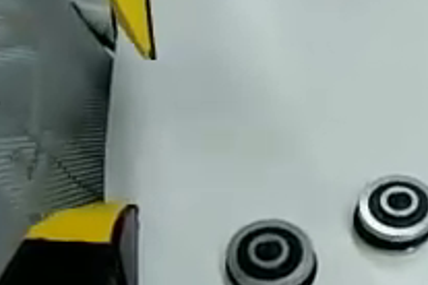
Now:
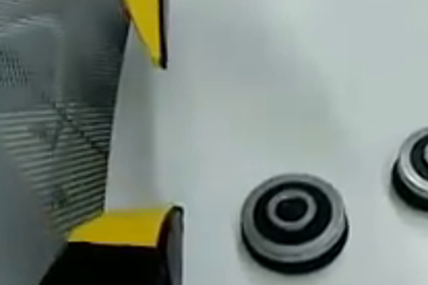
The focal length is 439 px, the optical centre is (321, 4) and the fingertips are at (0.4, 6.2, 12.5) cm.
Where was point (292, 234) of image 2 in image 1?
[269, 271]
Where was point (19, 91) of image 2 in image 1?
[0, 119]
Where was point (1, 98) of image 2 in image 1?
out of view
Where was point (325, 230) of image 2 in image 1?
[297, 267]
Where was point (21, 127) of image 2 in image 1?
[1, 152]
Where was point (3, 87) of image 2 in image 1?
out of view
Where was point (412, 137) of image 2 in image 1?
[370, 186]
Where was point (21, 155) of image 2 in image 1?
[2, 179]
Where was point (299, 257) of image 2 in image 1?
out of view
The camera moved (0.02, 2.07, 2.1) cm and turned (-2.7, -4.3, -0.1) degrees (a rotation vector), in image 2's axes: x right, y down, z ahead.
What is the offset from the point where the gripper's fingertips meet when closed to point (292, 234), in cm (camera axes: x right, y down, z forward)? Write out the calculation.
In image 1: (269, 271)
Lens distortion: too large to triangulate
Estimated depth ≈ 15.1 cm
Right of the camera ≈ -1.1 cm
Down from the camera ≈ 8.8 cm
From the fingertips = (right, down, depth) - fingertips = (-1.1, 8.8, 15.1) - (0.4, 6.2, 12.5) = (-1.5, 2.6, 2.6) cm
Would the fingertips close on that exact spot? no
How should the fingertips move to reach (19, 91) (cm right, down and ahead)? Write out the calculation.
In image 1: (0, 119)
Lens distortion: too large to triangulate
Estimated depth ≈ 20.5 cm
Right of the camera ≈ -17.4 cm
Down from the camera ≈ 5.0 cm
From the fingertips = (right, down, depth) - fingertips = (-17.4, 5.0, 20.5) - (0.4, 6.2, 12.5) = (-17.8, -1.2, 8.0) cm
Would the fingertips close on that exact spot? no
